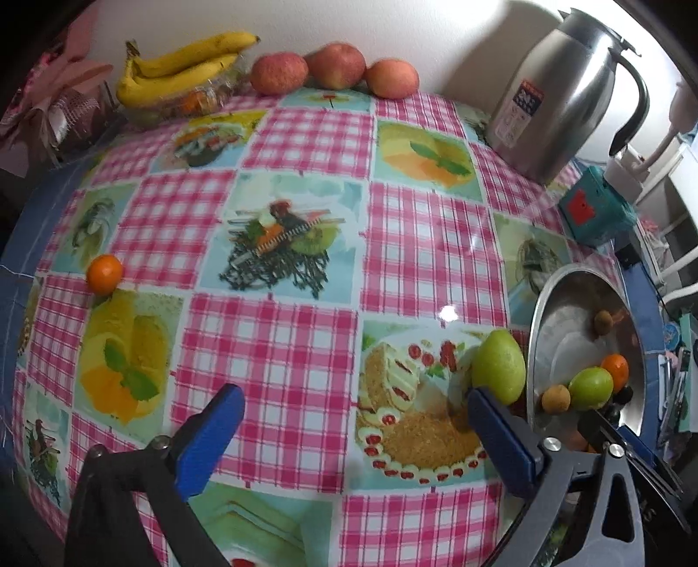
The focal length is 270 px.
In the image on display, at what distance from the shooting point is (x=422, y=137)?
0.26 m

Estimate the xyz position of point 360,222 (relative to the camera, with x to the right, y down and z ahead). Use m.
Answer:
(0.005, -0.067, 0.206)

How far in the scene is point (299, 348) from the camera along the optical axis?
0.558 ft

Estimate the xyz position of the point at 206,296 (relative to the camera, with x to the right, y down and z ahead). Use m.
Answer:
(-0.106, -0.008, 0.173)

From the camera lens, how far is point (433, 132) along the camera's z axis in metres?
0.27

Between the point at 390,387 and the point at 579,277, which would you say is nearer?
the point at 390,387

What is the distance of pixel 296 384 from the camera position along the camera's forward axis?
0.16 m

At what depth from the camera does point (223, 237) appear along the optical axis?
19.0 cm

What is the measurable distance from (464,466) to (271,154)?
0.31 metres

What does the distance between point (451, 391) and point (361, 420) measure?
6.5 centimetres

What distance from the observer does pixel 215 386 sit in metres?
0.15

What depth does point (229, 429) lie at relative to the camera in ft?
0.29

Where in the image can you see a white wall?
(457, 47)

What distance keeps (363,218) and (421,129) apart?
0.557ft

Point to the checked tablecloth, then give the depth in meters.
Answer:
(314, 331), 0.175 meters

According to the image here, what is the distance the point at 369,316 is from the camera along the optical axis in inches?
7.17

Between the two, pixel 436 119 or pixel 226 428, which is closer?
pixel 226 428

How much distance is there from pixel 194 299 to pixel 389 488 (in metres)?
0.19

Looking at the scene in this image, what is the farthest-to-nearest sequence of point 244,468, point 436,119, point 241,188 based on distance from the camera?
point 436,119 → point 241,188 → point 244,468
